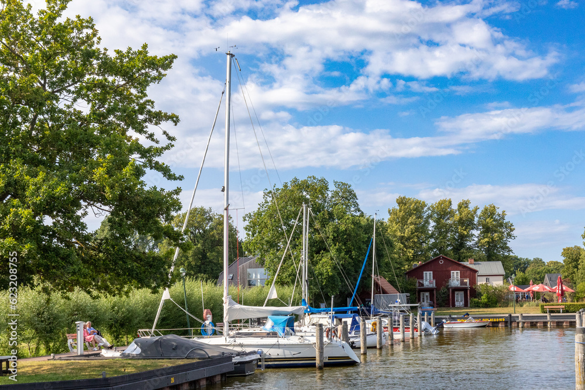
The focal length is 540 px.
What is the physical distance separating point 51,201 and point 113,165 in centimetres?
256

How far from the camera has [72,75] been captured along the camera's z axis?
57.7 feet

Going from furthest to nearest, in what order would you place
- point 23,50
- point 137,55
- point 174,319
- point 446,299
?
point 446,299 → point 174,319 → point 137,55 → point 23,50

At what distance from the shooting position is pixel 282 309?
27328mm

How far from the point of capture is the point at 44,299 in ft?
82.5

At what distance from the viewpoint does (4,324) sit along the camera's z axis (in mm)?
23531

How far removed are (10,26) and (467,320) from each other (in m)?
45.8

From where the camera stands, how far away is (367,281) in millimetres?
58906

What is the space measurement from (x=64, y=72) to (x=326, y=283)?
37.6m

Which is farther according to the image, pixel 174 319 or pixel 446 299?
pixel 446 299

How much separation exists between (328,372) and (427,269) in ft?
176

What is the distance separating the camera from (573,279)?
7575cm

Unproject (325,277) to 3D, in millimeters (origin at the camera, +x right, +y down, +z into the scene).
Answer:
(3086, 7700, 50844)

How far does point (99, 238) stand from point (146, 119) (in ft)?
20.3

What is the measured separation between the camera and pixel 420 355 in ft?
99.7

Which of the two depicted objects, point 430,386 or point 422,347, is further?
point 422,347

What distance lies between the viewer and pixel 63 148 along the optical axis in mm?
16469

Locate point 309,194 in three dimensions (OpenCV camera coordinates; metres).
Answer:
(1.78, -0.06, 58.22)

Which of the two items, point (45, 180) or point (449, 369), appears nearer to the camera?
point (45, 180)

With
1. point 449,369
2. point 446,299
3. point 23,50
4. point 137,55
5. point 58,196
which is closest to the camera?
point 58,196

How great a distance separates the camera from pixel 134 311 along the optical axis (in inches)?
1192

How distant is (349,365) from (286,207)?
3001cm

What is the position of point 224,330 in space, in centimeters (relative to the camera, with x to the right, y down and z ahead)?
(-322, 638, 2572)
